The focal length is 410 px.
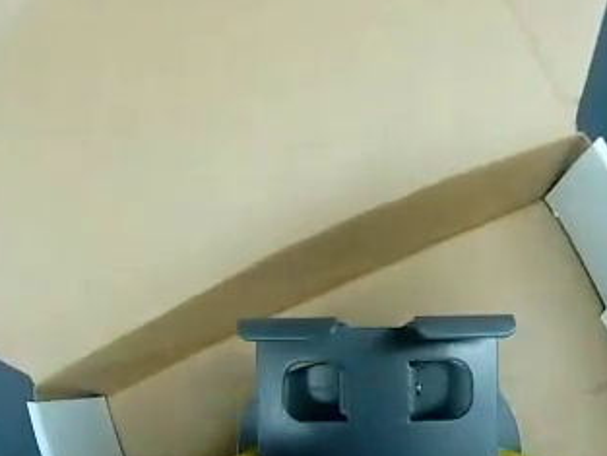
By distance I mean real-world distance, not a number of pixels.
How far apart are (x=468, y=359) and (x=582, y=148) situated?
8.1 cm

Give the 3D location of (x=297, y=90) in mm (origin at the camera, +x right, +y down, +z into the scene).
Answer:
(-4, -60, 171)

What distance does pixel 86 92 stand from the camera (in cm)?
20.9

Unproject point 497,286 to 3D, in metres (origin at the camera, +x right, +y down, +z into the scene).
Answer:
(0.067, 0.019, 0.129)

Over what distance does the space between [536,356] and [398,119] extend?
0.340 feet

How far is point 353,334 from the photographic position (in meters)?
0.096

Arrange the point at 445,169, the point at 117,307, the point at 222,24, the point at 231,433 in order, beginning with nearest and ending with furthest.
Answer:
the point at 445,169 → the point at 231,433 → the point at 117,307 → the point at 222,24

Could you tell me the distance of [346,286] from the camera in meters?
0.142

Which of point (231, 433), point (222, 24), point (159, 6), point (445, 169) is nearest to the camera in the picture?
point (445, 169)

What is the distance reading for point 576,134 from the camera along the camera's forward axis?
104 millimetres

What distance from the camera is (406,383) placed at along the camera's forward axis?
0.090 metres

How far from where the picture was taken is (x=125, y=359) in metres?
0.129

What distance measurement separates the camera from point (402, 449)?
0.280 ft

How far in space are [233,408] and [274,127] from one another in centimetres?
11.1

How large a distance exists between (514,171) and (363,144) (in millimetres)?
61

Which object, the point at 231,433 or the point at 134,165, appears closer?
the point at 231,433

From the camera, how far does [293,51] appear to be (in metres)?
0.179

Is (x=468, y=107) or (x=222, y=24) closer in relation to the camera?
(x=468, y=107)

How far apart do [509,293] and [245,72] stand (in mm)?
147

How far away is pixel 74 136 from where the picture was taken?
0.652 ft

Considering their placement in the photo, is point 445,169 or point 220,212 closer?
point 445,169

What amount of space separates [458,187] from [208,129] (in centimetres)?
11.1

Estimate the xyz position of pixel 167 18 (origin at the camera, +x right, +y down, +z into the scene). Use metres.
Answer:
(-0.084, -0.127, 0.212)
